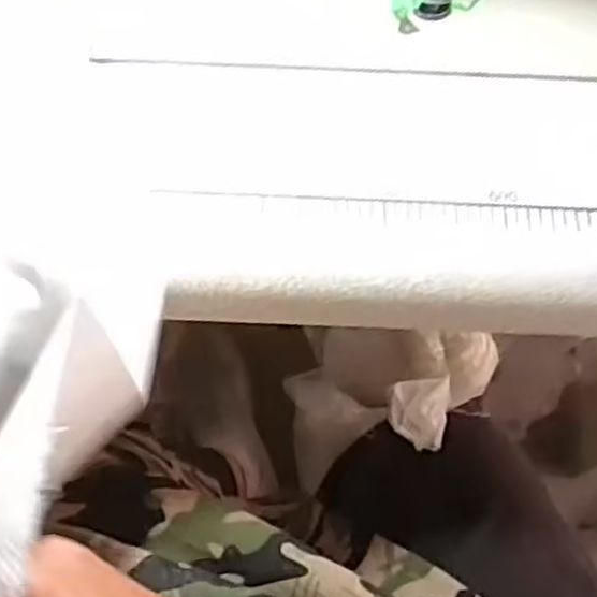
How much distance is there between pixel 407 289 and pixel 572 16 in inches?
6.22

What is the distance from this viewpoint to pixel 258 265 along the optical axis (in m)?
0.34

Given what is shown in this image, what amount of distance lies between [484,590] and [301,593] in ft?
0.35

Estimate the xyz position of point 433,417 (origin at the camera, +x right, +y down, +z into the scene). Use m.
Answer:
(0.083, 0.075, 0.521)

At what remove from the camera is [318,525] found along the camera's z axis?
589 millimetres

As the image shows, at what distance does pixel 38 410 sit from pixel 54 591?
0.190 ft

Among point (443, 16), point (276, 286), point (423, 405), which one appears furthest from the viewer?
point (423, 405)

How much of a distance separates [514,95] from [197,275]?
0.524 ft

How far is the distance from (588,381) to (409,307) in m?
0.61

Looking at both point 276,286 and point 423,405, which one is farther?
point 423,405

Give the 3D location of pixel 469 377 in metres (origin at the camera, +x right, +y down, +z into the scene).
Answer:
(0.105, 0.051, 0.525)

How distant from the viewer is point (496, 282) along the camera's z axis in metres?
0.35

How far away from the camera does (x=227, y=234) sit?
1.126 feet

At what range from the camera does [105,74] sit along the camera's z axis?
36.2 cm

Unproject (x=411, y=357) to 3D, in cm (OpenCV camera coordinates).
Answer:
(6.9, 3.8, 51.9)

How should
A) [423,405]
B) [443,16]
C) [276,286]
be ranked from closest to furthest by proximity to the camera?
1. [276,286]
2. [443,16]
3. [423,405]

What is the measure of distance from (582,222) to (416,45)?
10.9cm

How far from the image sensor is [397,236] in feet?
1.15

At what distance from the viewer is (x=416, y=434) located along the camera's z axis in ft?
1.71

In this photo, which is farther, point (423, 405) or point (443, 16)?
point (423, 405)

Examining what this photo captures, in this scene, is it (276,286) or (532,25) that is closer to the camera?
(276,286)

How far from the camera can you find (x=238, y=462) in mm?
815

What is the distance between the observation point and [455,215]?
1.161 feet
